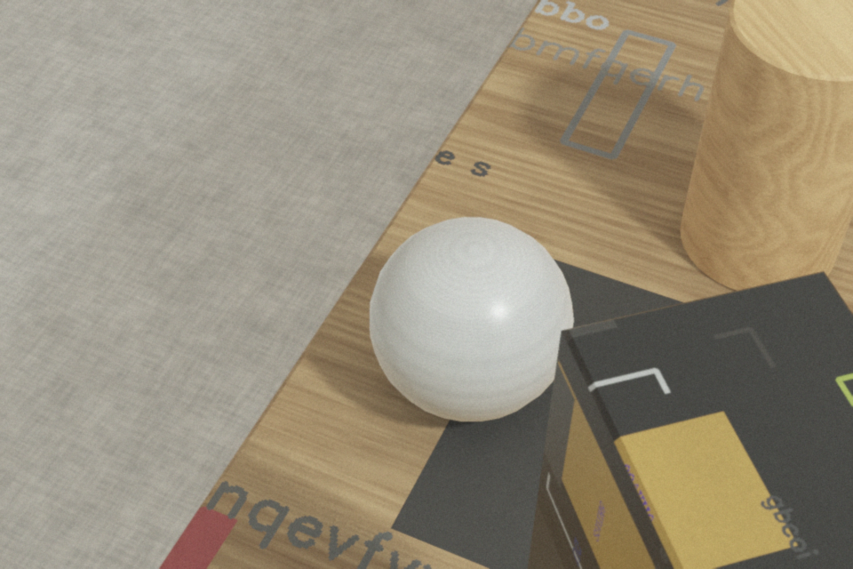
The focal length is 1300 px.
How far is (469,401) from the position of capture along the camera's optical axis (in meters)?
0.344

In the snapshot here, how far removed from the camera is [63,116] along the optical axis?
1.590 metres

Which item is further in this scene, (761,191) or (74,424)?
(74,424)

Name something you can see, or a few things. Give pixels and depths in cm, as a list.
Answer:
- ball [469,318]: 33.4 cm

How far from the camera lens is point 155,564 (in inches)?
46.52

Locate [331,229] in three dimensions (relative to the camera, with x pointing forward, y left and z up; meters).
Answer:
(1.467, 0.107, 0.062)

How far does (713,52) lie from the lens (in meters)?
0.489

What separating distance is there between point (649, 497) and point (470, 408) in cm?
18.4

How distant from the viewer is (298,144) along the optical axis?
5.123ft

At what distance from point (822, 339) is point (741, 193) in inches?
8.14

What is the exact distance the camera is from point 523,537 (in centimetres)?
34.8

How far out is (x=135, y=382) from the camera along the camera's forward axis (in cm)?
132.0

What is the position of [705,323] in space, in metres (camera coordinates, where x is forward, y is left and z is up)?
(0.182, -0.039, -0.005)

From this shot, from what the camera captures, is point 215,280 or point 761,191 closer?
point 761,191

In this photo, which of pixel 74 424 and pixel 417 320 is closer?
pixel 417 320

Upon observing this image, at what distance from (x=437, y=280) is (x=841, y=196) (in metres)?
0.127

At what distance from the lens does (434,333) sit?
0.336 meters

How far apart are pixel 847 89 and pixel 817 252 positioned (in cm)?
6.6
